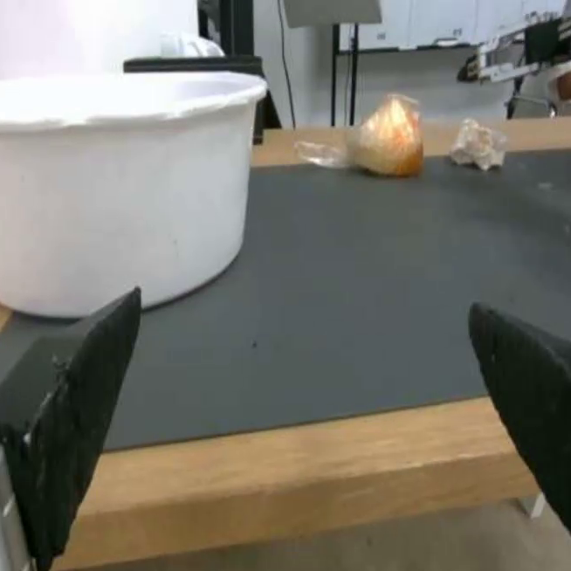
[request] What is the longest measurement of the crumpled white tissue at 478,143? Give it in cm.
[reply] approx. 6.0 centimeters
